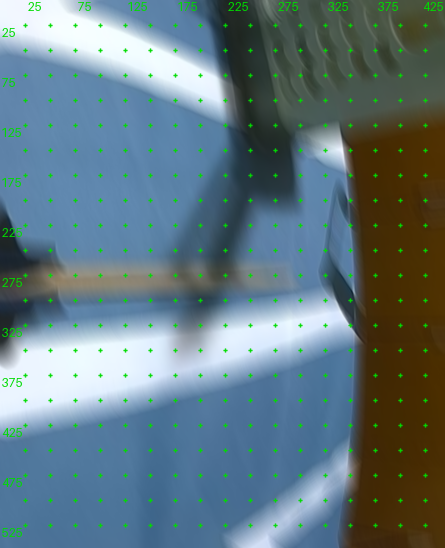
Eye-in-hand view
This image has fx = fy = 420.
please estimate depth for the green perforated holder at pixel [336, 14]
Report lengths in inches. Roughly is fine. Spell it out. seven inches
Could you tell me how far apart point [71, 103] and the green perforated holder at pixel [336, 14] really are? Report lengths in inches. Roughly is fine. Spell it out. six inches
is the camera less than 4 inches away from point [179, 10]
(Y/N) N
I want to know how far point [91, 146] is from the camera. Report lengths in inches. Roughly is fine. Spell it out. six inches
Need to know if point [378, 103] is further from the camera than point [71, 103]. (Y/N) Y
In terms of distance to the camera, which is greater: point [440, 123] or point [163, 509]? point [440, 123]
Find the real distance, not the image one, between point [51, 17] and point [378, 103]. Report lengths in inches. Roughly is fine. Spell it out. six inches
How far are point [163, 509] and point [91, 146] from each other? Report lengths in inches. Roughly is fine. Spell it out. six inches
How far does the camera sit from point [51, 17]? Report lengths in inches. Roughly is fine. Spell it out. five inches
